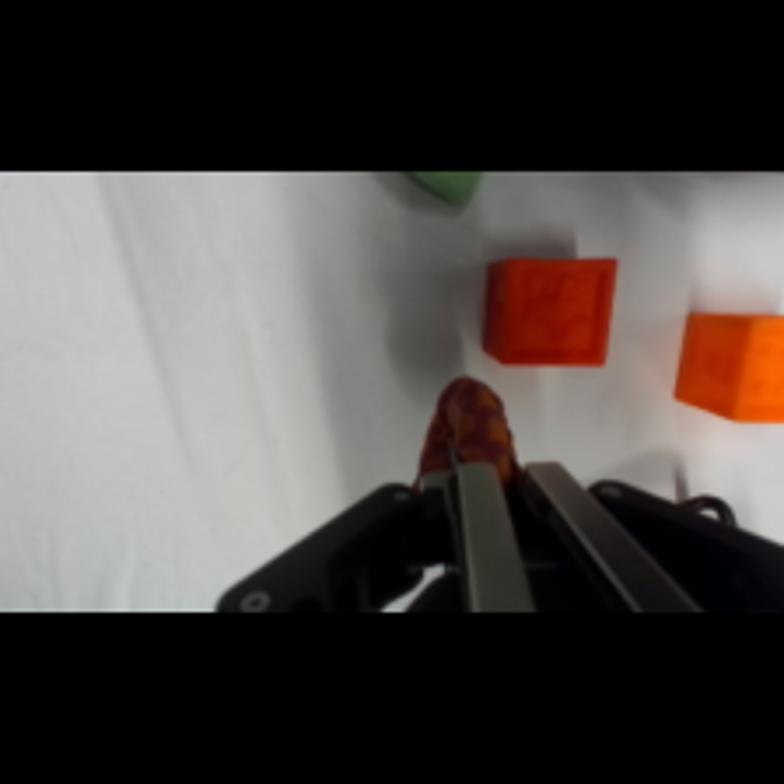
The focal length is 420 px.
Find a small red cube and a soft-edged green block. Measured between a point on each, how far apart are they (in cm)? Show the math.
Small red cube: at (537, 313), depth ≈ 22.1 cm
Soft-edged green block: at (446, 190), depth ≈ 23.7 cm
Difference in the image plane ≈ 8.5 cm
Depth difference = 23.7 − 22.1 = 1.6 cm
Distance = √(difference in the image plane² + depth difference²) = √(8.5² + 1.6²) = 8.6 cm
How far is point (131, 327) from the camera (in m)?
0.275
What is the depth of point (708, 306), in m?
0.268
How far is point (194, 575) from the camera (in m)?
0.319
